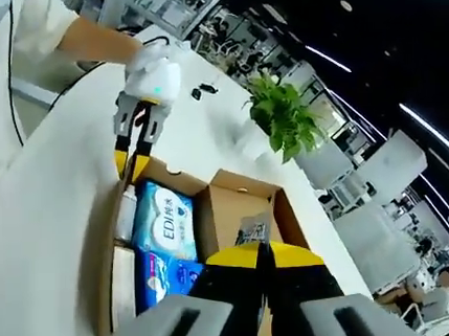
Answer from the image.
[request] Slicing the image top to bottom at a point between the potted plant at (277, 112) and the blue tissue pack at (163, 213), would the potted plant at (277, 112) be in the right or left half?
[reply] right
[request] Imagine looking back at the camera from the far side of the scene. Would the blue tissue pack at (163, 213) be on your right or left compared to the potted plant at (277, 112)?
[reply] right
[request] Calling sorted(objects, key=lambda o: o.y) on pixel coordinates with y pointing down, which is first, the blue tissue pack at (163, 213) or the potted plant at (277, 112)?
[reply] the potted plant
